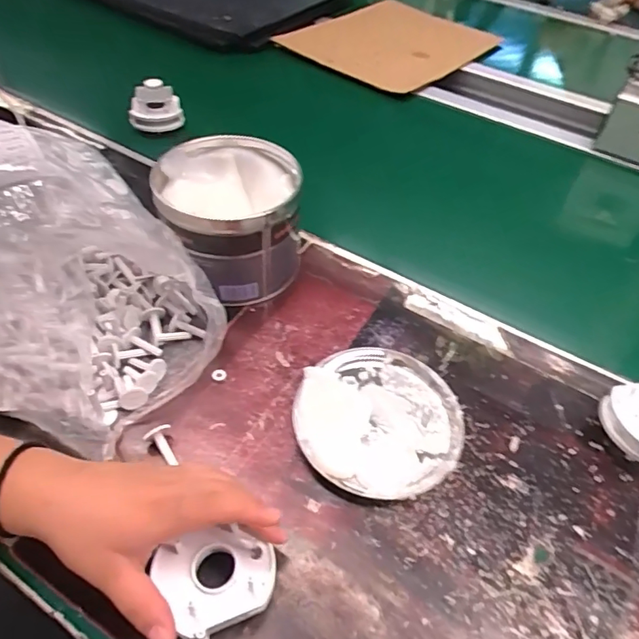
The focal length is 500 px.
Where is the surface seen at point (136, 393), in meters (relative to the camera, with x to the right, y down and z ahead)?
(-0.141, 0.057, 0.387)

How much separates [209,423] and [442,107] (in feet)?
2.178

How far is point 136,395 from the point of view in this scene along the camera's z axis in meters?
0.389

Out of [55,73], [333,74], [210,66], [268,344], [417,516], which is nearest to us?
[417,516]

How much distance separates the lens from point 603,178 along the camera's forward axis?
75.4cm

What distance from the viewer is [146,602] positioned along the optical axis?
0.273 meters

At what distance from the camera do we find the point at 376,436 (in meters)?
0.390

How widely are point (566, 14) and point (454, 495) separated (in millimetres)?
1232

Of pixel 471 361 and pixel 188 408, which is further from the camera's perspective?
pixel 471 361

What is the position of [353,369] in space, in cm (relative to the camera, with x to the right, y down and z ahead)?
(2.9, 4.3, 42.9)

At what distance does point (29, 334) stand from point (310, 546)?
260mm

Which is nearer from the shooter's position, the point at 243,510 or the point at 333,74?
the point at 243,510

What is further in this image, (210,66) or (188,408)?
(210,66)

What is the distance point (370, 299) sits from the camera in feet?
1.608

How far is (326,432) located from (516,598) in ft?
0.537

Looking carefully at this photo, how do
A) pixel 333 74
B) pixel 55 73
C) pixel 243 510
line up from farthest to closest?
pixel 55 73
pixel 333 74
pixel 243 510

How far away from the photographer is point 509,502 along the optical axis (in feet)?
1.198

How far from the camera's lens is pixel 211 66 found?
0.957 meters

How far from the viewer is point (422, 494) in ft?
1.189

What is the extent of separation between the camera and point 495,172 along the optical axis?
88.0cm

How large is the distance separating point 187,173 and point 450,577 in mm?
400

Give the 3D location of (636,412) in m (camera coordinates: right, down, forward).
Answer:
(0.238, 0.070, 0.378)

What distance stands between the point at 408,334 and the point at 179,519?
26.1 centimetres
